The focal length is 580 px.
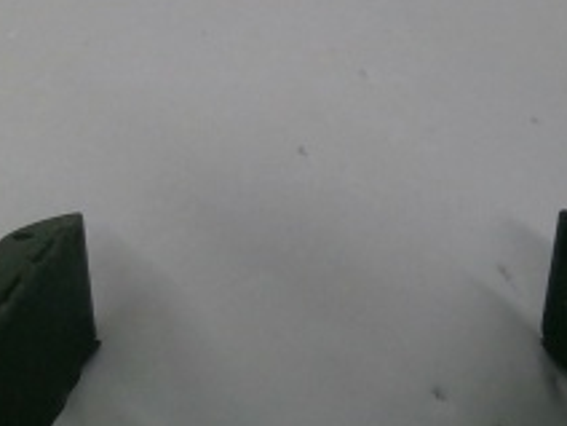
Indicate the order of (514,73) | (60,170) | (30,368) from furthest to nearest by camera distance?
(514,73) > (60,170) > (30,368)

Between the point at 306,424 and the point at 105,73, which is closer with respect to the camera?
the point at 306,424

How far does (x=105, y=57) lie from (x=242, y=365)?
0.077 m

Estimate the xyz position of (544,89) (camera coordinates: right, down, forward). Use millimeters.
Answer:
(61, -29, 137)

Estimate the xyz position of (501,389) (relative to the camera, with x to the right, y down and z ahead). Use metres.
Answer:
(0.038, 0.031, 0.104)

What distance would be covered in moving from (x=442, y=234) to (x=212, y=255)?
0.151ft

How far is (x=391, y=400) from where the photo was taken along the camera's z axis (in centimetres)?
10.2

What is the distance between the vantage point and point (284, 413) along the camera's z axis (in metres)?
0.099

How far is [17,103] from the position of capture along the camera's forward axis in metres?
0.124

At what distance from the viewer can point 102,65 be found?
130 millimetres

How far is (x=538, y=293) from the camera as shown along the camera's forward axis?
0.371 feet

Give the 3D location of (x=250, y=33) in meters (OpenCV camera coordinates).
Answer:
(-0.008, -0.043, 0.138)

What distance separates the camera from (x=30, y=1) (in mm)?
138

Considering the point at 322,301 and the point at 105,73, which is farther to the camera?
the point at 105,73

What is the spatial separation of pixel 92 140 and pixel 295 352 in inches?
2.39

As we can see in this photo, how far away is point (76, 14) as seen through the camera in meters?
0.137

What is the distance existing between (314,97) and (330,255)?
0.038 m

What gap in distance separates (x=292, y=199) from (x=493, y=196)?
4.2 centimetres

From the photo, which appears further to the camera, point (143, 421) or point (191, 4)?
point (191, 4)

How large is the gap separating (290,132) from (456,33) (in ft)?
0.170

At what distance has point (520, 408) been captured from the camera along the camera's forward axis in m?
0.103

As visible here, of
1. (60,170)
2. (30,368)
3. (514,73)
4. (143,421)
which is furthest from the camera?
(514,73)

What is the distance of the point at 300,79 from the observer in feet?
0.435
